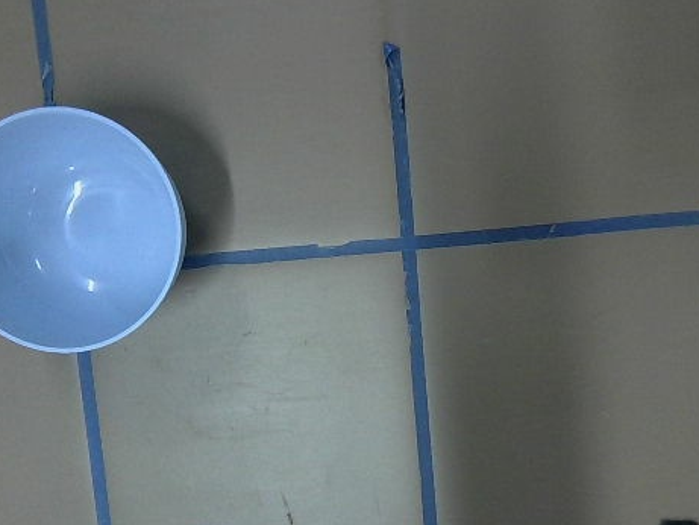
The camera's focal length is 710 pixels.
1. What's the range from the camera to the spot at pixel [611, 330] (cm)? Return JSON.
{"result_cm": 48.6}
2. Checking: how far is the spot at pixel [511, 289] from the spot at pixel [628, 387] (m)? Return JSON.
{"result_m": 0.110}
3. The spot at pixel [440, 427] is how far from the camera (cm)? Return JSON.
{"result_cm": 50.3}
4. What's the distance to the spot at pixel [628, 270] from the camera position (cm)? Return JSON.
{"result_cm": 48.1}
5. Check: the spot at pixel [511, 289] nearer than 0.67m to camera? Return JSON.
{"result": true}
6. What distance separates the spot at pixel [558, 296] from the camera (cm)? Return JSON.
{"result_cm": 48.7}
